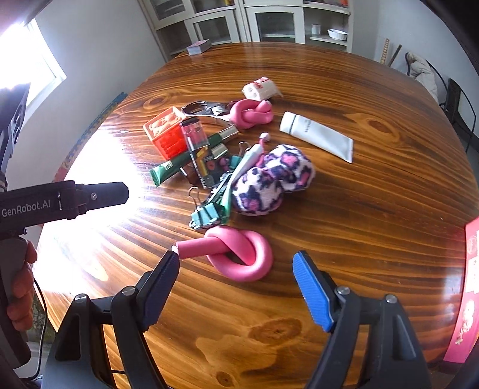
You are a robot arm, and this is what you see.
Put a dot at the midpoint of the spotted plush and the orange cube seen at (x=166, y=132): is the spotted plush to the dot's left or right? Right.
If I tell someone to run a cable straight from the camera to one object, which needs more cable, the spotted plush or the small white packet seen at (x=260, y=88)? The small white packet.
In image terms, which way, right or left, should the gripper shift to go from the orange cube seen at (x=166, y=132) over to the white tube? Right.
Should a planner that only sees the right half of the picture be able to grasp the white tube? Yes.
